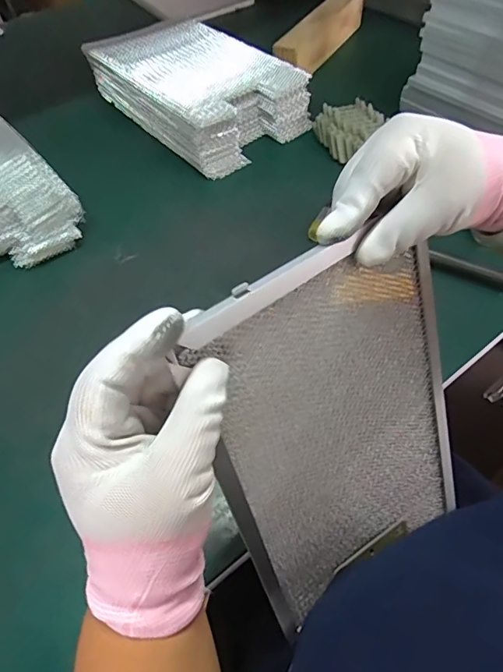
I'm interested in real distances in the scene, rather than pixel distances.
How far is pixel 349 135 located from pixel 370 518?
50.5cm

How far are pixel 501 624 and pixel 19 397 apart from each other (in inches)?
18.84

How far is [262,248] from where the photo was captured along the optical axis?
1.838ft

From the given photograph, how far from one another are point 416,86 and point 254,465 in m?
0.637

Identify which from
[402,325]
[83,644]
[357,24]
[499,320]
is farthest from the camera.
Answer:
[357,24]

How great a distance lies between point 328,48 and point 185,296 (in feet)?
2.044

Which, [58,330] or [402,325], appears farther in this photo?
[58,330]

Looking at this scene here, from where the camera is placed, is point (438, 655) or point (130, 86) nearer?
point (438, 655)

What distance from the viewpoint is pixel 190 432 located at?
8.17 inches

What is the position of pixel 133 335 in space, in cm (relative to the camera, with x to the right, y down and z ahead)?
(-5.1, 0.0, 19.8)

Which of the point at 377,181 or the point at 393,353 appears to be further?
the point at 393,353

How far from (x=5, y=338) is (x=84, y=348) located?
3.77 inches

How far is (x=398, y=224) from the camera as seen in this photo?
262mm

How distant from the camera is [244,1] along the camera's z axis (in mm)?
998

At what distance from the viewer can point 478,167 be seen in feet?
0.862

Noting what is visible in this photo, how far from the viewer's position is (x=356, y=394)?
0.329 metres

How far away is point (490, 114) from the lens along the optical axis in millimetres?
606

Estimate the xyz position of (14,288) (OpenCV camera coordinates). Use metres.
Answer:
(-0.292, -0.059, 0.559)

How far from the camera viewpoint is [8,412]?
490 mm

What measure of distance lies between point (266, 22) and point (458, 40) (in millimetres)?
595

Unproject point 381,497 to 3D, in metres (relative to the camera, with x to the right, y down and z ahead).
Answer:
(0.114, 0.142, 0.398)

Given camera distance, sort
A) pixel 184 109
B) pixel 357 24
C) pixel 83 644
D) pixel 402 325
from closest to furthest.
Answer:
pixel 83 644, pixel 402 325, pixel 184 109, pixel 357 24

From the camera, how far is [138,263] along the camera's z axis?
22.61 inches
